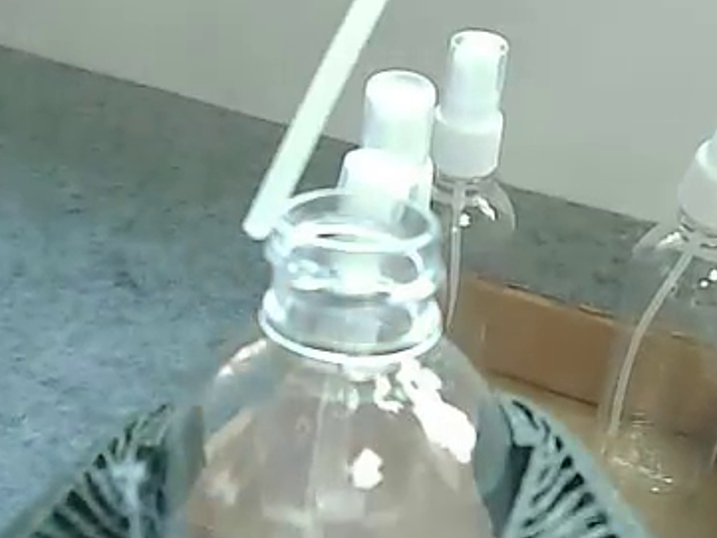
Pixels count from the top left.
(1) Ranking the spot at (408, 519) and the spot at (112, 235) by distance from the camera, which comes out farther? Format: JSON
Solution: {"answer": "spot at (112, 235)"}
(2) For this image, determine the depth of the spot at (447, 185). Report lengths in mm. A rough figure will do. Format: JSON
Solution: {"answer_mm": 283}
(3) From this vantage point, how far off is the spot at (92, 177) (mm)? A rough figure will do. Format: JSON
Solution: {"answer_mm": 489}
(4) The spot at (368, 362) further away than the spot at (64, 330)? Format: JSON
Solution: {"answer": false}
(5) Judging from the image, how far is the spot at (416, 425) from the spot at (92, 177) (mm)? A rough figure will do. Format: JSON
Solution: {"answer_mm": 417}
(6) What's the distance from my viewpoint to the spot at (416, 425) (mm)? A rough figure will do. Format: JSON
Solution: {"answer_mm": 107}
